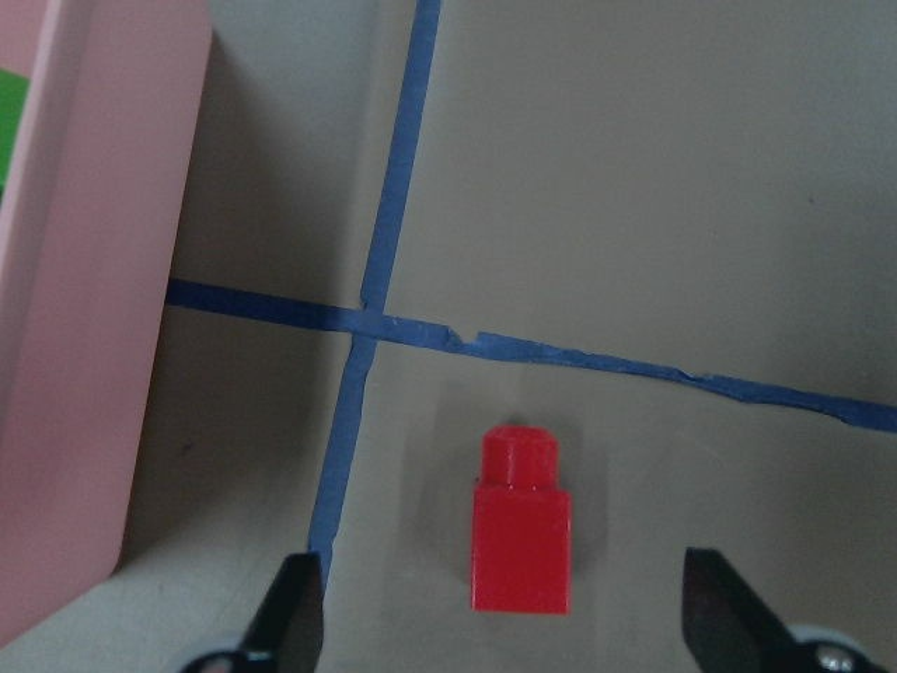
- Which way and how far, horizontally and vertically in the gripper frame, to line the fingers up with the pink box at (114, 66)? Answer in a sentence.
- It's 0.103 metres to the left and 0.128 metres up in the gripper's frame.
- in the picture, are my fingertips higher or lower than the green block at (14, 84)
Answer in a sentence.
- In the picture, the fingertips appear lower than the green block at (14, 84).
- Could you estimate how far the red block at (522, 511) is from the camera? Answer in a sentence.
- It's roughly 0.207 metres from the lens.
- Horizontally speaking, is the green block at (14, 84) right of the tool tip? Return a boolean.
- false
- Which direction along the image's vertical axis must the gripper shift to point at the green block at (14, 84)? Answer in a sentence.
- Camera frame says up.
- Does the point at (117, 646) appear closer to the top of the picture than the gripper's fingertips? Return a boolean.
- False.
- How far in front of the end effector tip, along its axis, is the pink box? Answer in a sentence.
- The pink box is 0.030 metres ahead.
